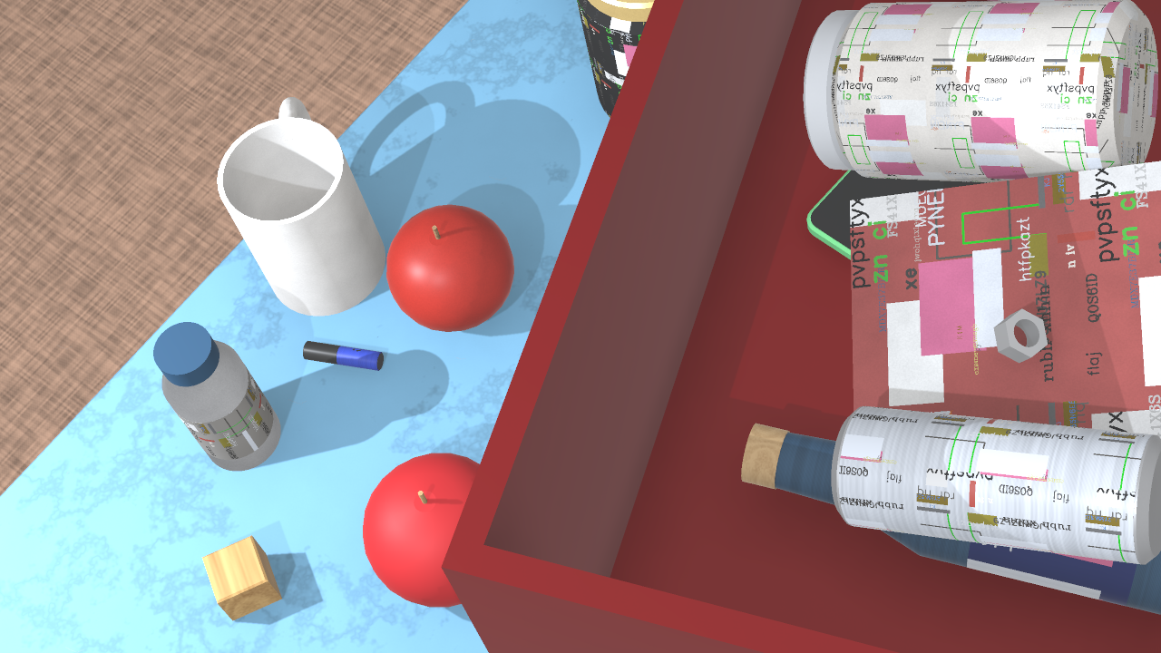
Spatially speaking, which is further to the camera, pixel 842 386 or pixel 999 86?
pixel 842 386

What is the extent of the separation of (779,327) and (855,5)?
0.22 metres

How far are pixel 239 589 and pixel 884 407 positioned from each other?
33.9 cm

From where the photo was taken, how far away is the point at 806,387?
0.97m

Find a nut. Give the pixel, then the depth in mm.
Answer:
(1030, 331), 813 mm

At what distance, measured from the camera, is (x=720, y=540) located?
0.93 m

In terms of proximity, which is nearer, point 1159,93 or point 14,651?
point 14,651

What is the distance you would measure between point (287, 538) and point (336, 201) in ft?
0.59

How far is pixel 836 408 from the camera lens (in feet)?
3.15

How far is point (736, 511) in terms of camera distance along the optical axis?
94.0cm

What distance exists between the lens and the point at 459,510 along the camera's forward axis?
0.89 meters

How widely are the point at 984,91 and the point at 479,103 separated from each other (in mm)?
355

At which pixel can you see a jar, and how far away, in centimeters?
(981, 89), 83.6 centimeters

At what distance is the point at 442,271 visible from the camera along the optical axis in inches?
38.09

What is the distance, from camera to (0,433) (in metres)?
1.98

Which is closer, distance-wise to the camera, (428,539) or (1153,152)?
(428,539)

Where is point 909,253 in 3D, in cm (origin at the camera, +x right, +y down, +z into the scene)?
(15.3, -3.4, 85.3)

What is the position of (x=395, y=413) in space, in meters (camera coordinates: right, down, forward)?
(-0.100, 0.047, 0.999)

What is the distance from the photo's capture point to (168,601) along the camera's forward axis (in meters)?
0.96
